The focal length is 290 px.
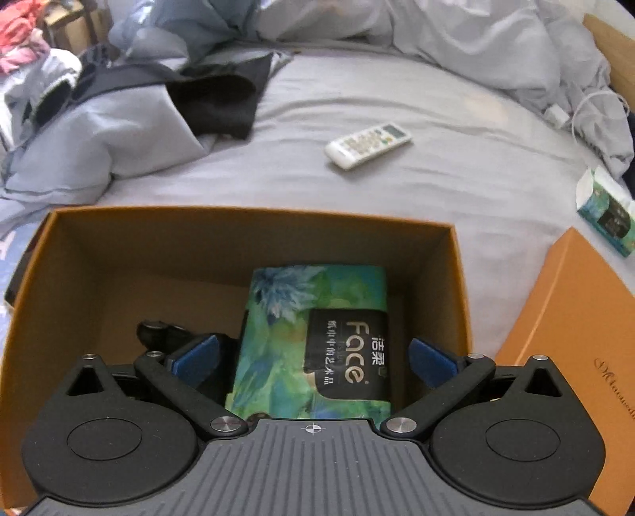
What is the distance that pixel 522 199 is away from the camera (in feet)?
1.053

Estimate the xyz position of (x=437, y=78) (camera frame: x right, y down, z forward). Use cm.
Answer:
(25.4, -39.2, 49.2)

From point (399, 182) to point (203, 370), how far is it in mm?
293

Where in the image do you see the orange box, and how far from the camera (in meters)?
(254, 218), 0.164 meters

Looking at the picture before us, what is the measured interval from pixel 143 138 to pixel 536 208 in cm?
52.5

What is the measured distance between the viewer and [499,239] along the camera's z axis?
0.286 metres

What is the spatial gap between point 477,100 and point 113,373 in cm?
64.8

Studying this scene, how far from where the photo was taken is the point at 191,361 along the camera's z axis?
0.099m

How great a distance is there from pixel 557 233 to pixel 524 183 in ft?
0.292

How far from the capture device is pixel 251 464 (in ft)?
0.147

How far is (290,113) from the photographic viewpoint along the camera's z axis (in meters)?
0.393

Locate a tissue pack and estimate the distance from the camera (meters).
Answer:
(314, 318), 0.180 meters

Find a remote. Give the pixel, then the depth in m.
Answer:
[367, 145], 0.336 m

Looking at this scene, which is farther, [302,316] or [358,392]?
[302,316]

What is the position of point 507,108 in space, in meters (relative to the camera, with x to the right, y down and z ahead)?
(0.392, -0.326, 0.454)

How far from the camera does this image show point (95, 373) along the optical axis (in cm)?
6.6

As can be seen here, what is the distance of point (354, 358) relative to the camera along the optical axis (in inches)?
6.46

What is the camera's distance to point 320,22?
50.2cm

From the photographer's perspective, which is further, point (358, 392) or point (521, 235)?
point (521, 235)

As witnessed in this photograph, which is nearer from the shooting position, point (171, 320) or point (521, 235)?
point (171, 320)
